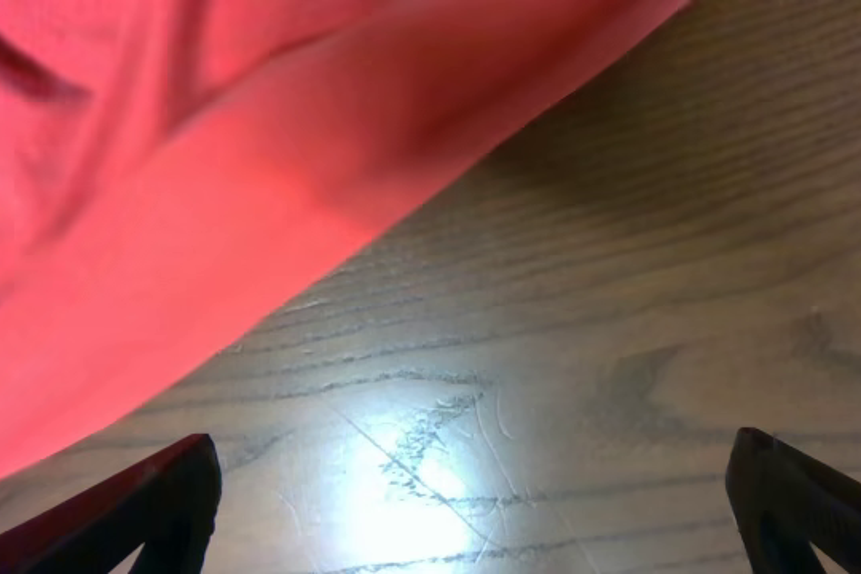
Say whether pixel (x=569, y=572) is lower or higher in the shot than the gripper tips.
lower
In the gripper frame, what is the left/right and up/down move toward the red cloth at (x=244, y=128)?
0.083 m to the left; 0.045 m up
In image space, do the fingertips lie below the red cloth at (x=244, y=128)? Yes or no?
yes
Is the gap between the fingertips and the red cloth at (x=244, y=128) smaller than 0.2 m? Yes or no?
yes
